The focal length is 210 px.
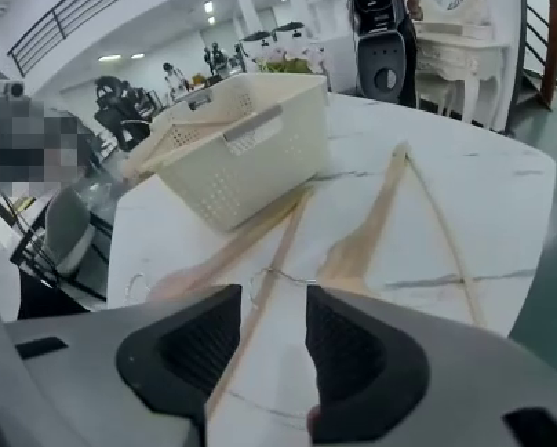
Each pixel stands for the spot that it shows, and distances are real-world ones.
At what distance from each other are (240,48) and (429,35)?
291.4 cm

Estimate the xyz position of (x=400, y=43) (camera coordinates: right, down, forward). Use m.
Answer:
(0.753, -1.047, 0.850)

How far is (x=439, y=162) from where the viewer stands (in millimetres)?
262

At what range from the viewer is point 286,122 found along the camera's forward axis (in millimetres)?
233

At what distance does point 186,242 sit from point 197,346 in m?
0.277

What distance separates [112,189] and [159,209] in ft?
9.931

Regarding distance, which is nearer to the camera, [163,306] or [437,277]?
[163,306]

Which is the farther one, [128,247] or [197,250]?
[128,247]

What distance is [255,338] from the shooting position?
0.207 metres

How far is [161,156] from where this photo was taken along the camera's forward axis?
192mm

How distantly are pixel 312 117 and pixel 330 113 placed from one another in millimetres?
252

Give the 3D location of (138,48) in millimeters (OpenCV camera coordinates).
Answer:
(-3447, -4048, 3321)

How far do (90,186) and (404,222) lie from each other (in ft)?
14.949

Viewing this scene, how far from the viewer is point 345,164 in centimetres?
32.5

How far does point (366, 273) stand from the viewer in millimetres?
211

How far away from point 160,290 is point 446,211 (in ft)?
1.284

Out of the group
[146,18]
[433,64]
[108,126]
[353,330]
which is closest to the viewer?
[353,330]

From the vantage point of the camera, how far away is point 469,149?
25.4cm

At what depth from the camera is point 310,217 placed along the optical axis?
11.09 inches

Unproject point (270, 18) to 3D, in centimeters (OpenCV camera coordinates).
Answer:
(-16.3, -438.3, 317.2)

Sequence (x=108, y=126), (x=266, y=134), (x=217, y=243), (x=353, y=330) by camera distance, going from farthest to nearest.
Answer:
1. (x=108, y=126)
2. (x=217, y=243)
3. (x=266, y=134)
4. (x=353, y=330)

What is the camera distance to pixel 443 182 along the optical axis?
0.241 metres

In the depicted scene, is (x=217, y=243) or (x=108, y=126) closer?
(x=217, y=243)
